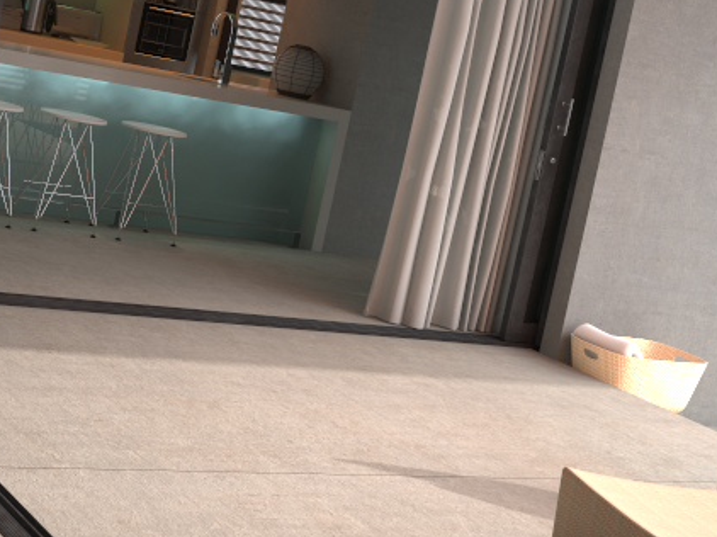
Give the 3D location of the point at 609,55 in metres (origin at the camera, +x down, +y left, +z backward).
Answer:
(-1.07, -1.26, -7.58)

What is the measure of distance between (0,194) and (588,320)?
126 inches

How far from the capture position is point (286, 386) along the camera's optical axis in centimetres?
590

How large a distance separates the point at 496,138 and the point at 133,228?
7.56 feet

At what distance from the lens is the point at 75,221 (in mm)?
8486

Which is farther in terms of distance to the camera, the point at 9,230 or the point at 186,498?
the point at 9,230

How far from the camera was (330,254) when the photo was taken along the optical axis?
9443 millimetres

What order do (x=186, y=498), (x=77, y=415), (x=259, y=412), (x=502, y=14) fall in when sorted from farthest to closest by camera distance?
(x=502, y=14), (x=259, y=412), (x=77, y=415), (x=186, y=498)

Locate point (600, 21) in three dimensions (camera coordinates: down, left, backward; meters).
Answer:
(-1.26, -1.24, -7.67)

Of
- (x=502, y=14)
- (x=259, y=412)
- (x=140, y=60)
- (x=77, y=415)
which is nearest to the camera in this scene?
(x=77, y=415)

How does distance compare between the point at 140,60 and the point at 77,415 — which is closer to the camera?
the point at 77,415

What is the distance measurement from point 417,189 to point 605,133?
98 cm

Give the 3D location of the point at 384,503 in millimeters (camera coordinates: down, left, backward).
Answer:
(707, -75, -4732)

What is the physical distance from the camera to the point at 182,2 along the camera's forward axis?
10.7 metres

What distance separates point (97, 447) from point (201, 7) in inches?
263

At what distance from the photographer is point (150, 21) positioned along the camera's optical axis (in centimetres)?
1062

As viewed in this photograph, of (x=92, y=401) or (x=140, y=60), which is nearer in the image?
(x=92, y=401)

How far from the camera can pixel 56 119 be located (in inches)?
317

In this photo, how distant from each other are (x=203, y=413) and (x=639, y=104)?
336cm

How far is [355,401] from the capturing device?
5916 millimetres

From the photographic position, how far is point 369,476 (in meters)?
4.98

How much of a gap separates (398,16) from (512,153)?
1950mm

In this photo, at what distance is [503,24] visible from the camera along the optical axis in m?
7.53
